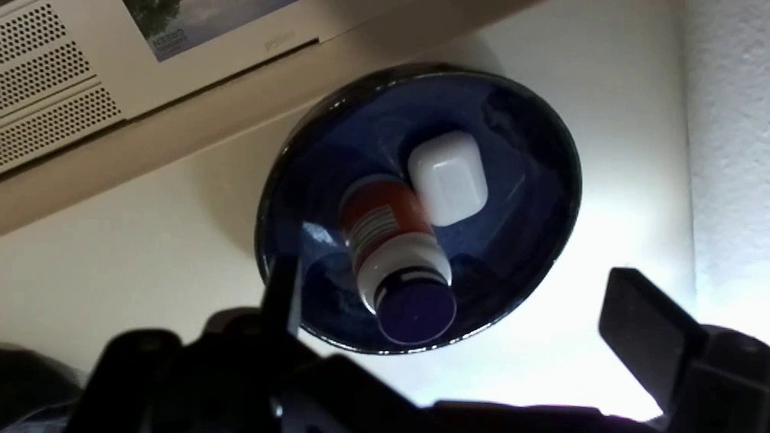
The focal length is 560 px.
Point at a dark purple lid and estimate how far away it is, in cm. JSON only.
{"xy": [417, 303], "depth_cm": 27.6}
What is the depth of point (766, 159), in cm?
29.7
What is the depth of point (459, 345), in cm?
44.1
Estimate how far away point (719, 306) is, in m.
0.42
